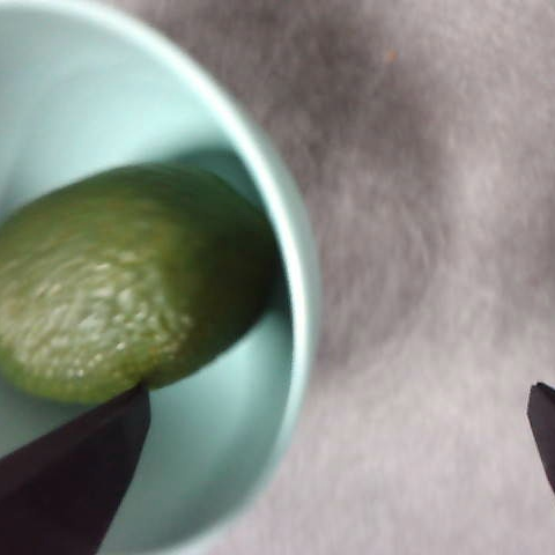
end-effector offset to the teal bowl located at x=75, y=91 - Left 2.5 in; up 2.7 in; forward 1.2 in
